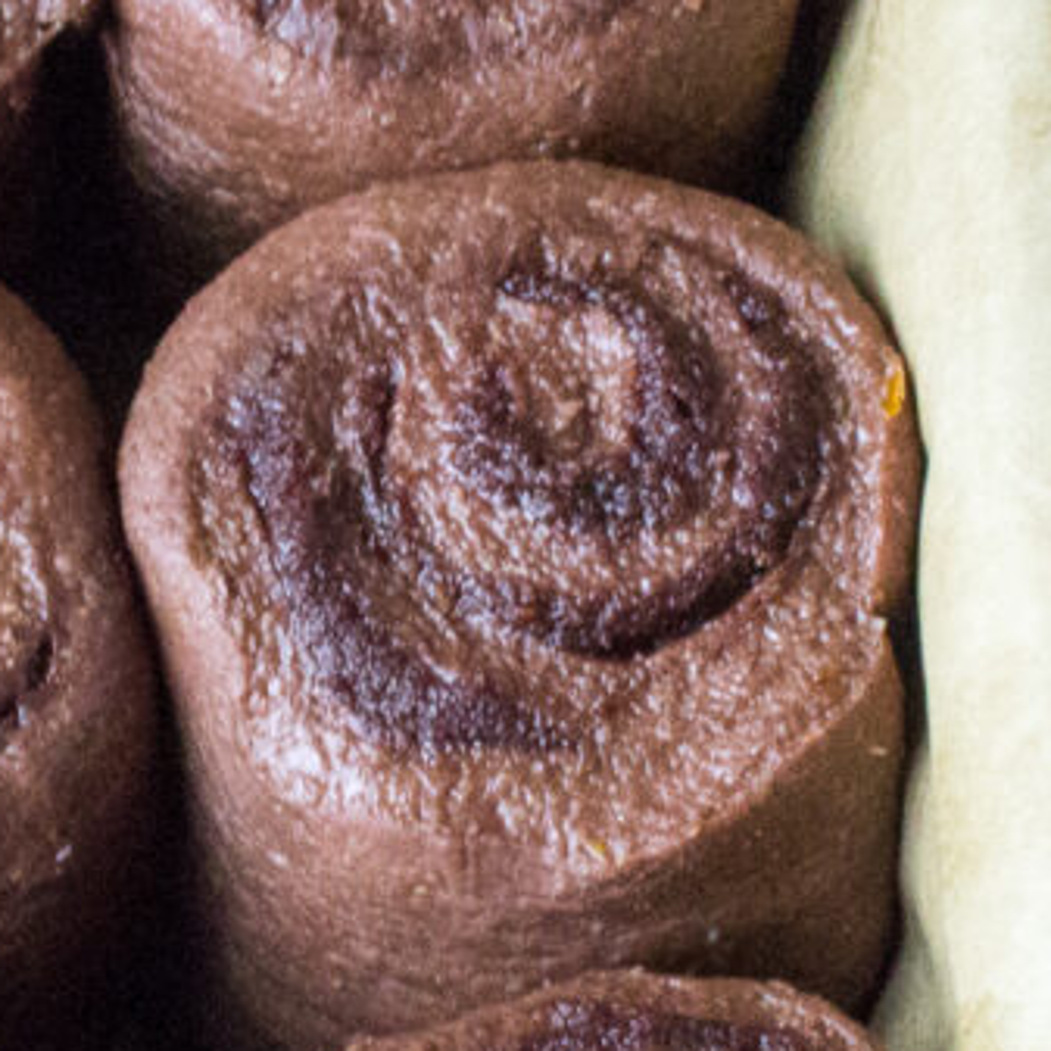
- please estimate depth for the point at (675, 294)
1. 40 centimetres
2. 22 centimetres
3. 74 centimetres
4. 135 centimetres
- 1
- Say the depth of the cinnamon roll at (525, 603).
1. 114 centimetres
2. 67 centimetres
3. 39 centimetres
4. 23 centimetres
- 3
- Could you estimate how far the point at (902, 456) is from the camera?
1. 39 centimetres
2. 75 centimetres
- 1
